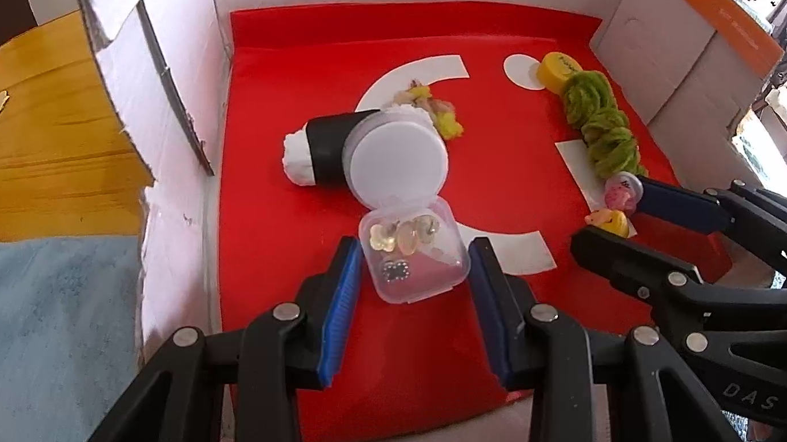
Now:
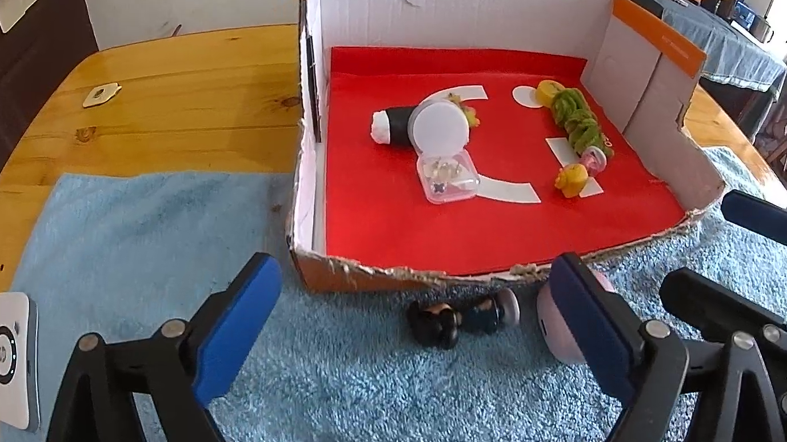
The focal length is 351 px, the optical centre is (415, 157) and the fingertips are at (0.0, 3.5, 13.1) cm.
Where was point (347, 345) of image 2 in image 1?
out of view
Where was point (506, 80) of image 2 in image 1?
[493, 45]
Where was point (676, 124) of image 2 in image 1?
[728, 132]
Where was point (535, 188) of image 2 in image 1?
[547, 241]
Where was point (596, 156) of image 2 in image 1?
[631, 188]
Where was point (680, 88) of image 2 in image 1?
[739, 85]
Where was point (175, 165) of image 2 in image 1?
[53, 222]
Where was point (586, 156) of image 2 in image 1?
[616, 188]
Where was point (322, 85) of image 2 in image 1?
[213, 77]
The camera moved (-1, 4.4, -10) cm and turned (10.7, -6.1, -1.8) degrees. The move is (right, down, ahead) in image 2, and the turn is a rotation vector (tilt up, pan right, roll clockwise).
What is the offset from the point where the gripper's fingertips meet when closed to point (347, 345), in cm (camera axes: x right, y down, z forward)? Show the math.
Match in image 1: out of view, so can't triangulate
Depth by eye ≈ 14.9 cm
Right of the camera ≈ -3.2 cm
Down from the camera ≈ 9.1 cm
Offset = (right, down, depth) − fingertips = (-3.2, 9.1, 14.9) − (0.0, 3.5, 13.1) = (-3.2, 5.6, 1.8) cm
Between the fingers? no
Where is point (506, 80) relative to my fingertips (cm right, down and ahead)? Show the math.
Match in image 1: (493, 45)
Lens distortion: small
Corrected for the turn = (493, 45) rotated by (-10.7, 6.1, 1.8) degrees = (532, 115)
Disparity in y = 115 − 80 = 35 px
Pixels from centre = 115 − 157 = -42 px
Depth = (focal length × move down − pixels from centre × move ahead) ÷ disparity = (351 × 4.4 − (-42) × (-10)) ÷ 35 = (1544.4 − 420) ÷ 35 = 1124.4 ÷ 35 = 32.1 cm
Right of the camera ≈ 8.7 cm
Down from the camera ≈ -7.3 cm
Offset = (right, down, depth) − fingertips = (8.7, -7.3, 32.1) − (0.0, 3.5, 13.1) = (8.7, -10.8, 19.0) cm
Between the fingers? no
